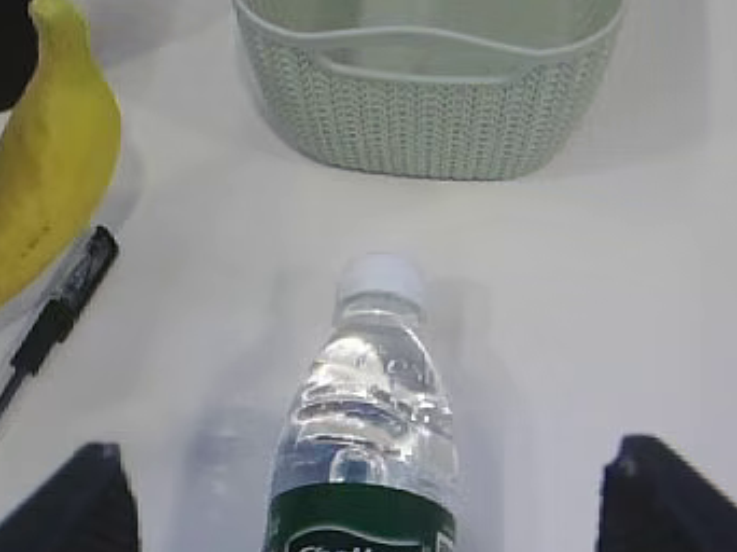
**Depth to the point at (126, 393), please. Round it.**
40 cm

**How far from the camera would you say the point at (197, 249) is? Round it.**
43 cm

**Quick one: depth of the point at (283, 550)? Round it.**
31 cm

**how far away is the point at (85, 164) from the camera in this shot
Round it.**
34 cm

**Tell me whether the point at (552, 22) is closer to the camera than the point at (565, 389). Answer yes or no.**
no

